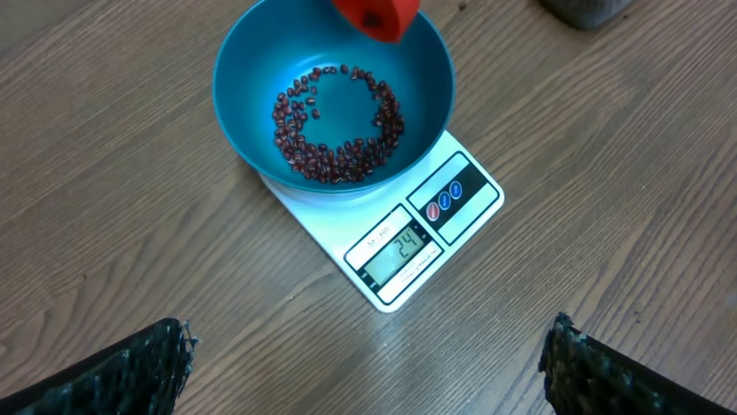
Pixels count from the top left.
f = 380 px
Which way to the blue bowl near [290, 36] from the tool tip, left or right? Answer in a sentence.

Relative to the gripper, the blue bowl near [290, 36] is on the left.

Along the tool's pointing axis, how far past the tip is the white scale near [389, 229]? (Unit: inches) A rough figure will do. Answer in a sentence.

In the pointing direction, the distance still to close between the jaws and the white scale near [389, 229] is 8 in.

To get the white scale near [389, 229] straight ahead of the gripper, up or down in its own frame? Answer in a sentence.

In the gripper's frame, pointing straight at the white scale near [389, 229] requires the gripper to move down.

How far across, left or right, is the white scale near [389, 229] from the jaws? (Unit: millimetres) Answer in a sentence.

Measured sideways from the fingers, the position of the white scale near [389, 229] is 17 mm right.

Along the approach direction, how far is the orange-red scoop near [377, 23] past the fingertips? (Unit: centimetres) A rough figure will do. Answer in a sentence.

In the gripper's forward direction, the gap from the tips to the orange-red scoop near [377, 23] measures 19 cm.

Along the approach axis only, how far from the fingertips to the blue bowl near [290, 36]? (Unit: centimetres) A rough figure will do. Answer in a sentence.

For the fingertips to be even with the blue bowl near [290, 36], the arm must advance 26 cm.

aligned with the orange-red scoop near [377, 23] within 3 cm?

No.

